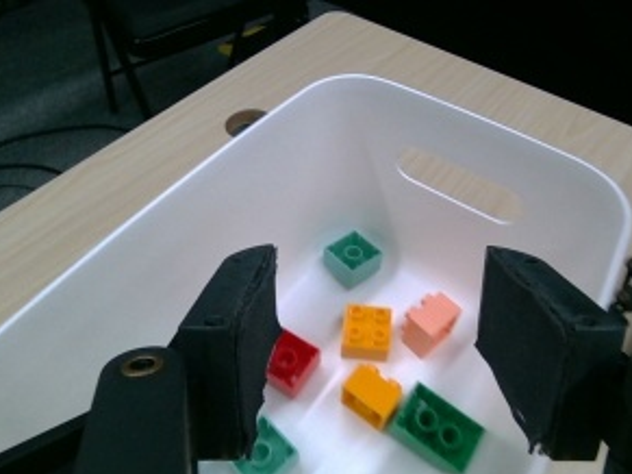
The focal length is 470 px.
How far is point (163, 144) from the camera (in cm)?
45.7
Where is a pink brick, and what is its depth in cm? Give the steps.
Position in the image: (431, 322)
Endpoints: (406, 345), (450, 301)
Span in pixels = √((450 - 406)² + (345 - 301)²) = 62 px
Real span ≈ 4.3 cm
Distance from the camera = focal length × real span / span in pixels = 470 × 4.3 / 62 = 32.6 cm
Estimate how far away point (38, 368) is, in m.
0.190
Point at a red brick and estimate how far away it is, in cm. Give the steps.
Position in the image: (292, 362)
Endpoints: (276, 387), (303, 340)
Span in pixels = √((303 - 276)² + (387 - 340)²) = 54 px
Real span ≈ 3.4 cm
Distance from the camera = focal length × real span / span in pixels = 470 × 3.4 / 54 = 29.6 cm
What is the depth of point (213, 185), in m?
0.238
